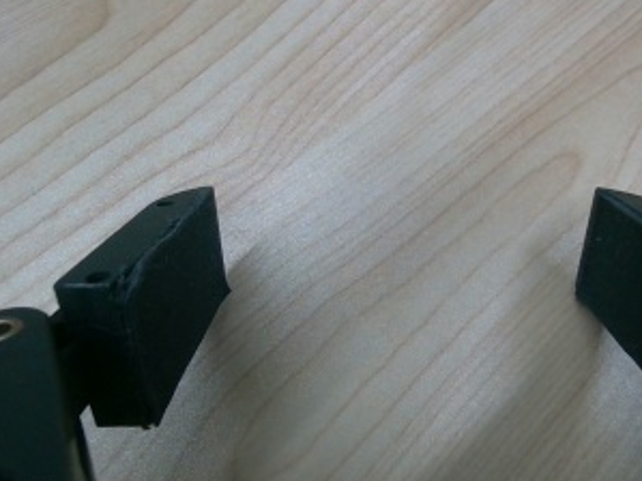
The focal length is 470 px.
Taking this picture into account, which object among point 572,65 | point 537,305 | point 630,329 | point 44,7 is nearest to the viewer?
point 630,329

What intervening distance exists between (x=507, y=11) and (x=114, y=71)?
0.114 meters

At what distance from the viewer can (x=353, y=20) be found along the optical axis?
0.134m

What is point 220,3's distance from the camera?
0.463ft

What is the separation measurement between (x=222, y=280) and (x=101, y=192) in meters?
0.042

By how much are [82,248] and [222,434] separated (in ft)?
0.179

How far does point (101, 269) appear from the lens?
6.9cm

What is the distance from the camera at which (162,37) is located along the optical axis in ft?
0.452

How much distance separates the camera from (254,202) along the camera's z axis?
115mm

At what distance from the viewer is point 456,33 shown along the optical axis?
0.425 feet

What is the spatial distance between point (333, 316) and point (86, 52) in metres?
0.104

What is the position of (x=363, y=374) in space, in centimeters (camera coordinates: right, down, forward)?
(0.9, 2.8, 9.8)

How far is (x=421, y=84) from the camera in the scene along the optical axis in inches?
4.88

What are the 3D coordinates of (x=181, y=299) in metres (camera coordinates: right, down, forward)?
(-0.023, 0.010, 0.082)

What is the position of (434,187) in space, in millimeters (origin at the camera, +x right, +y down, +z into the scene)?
(28, -13, 112)

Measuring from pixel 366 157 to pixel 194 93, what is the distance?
5.0cm

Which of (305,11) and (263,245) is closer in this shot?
(263,245)

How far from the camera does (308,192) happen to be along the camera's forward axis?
11.5 centimetres

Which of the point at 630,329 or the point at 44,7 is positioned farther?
the point at 44,7

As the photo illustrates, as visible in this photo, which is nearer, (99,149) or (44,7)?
(99,149)

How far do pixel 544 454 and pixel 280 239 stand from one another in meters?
0.072

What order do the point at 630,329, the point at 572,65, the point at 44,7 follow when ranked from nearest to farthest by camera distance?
the point at 630,329, the point at 572,65, the point at 44,7

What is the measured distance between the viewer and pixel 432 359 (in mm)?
97
